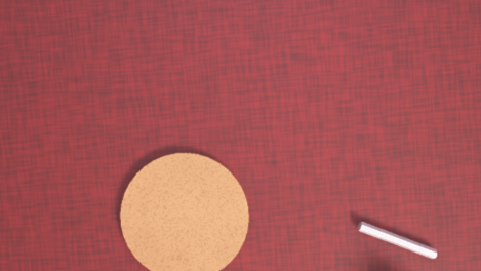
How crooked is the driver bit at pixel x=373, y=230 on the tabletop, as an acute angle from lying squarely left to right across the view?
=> Around 21 deg.
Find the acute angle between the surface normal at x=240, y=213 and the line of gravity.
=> Around 0 deg.
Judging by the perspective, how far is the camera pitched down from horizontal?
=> Around 87 deg.
